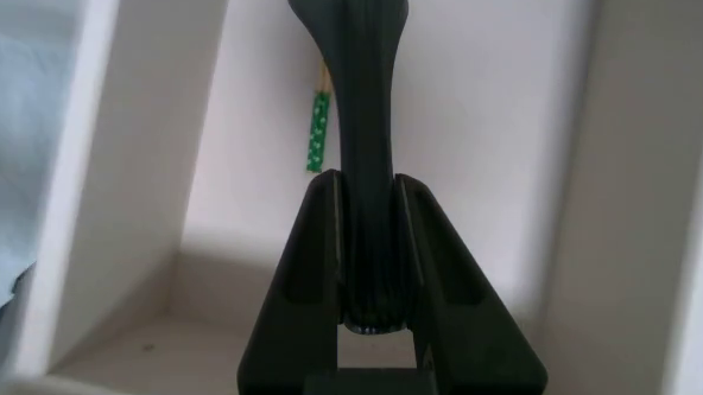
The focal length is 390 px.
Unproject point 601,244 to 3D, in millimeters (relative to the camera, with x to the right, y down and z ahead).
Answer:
(163, 31, 257)

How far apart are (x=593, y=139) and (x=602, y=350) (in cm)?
14.7

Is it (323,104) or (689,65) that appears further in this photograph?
(323,104)

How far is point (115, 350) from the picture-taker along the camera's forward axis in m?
0.254

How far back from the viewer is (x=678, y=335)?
0.186 m

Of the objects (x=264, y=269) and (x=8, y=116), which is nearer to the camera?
(x=264, y=269)

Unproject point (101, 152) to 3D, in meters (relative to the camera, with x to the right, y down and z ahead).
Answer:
(-0.134, -0.024, 0.202)

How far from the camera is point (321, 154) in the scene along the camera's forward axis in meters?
0.307

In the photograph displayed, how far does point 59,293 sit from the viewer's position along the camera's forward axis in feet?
0.648

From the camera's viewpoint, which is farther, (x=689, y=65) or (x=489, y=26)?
(x=489, y=26)

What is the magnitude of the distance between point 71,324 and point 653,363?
31.0 centimetres

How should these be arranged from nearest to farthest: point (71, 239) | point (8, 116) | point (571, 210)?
point (71, 239) < point (571, 210) < point (8, 116)

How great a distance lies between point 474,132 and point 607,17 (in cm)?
13.0

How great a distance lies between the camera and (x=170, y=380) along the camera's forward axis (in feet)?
0.770

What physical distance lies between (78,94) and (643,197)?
30.7 cm

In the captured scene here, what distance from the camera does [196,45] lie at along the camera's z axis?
0.285 metres

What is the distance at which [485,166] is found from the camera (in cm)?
31.4

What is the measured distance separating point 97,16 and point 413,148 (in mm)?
225

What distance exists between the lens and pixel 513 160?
313 mm

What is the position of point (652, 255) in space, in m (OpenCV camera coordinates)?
(0.161, 0.031, 0.212)

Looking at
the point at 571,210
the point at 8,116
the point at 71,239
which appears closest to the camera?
the point at 71,239

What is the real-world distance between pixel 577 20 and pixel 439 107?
5.05 inches

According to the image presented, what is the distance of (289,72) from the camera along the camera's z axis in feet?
1.049
